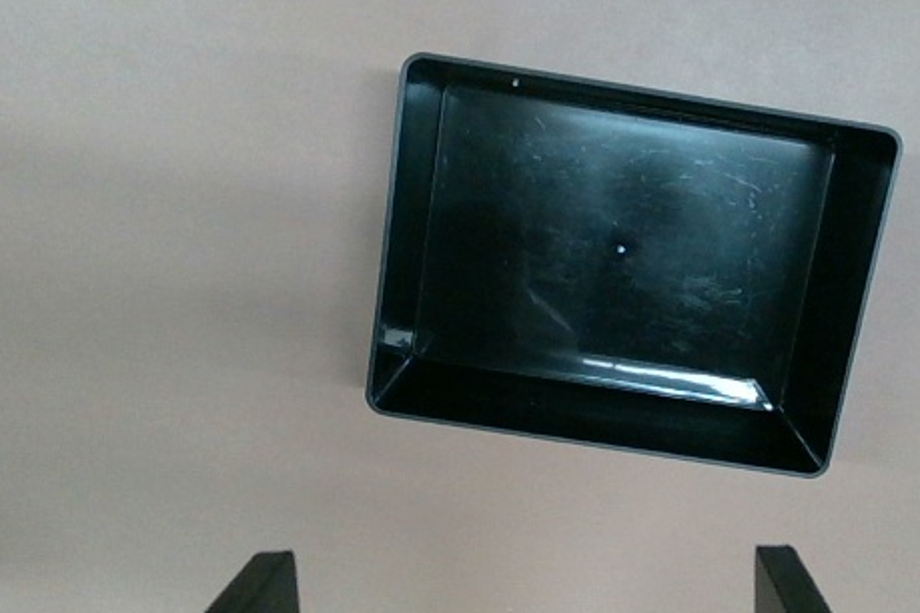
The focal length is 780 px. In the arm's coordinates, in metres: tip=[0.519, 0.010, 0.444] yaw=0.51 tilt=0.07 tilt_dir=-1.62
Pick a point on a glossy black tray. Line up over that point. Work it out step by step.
Glossy black tray: at (624, 265)
Where the gripper would land: (580, 253)
Offset right in the picture ≈ 0.034 m
Offset up in the picture ≈ -0.010 m
Picture right, in the arm's axes = (cos(yaw), sin(yaw)) = (cos(0.51), sin(0.51)) = (0.873, 0.488)
Picture up, in the arm's axes = (-sin(yaw), cos(yaw)) = (-0.488, 0.873)
Move = offset right * picture right + offset up * picture up = 0.034 * (0.873, 0.488) + (-0.010) * (-0.488, 0.873) = (0.035, 0.008) m
New position = tip + move = (0.519, 0.010) + (0.035, 0.008) = (0.554, 0.018) m
Length of the move = sqrt(0.035^2 + 0.008^2) = 0.036 m
Lined up before the move (within 0.02 m)? 0.036 >= 0.02, so no
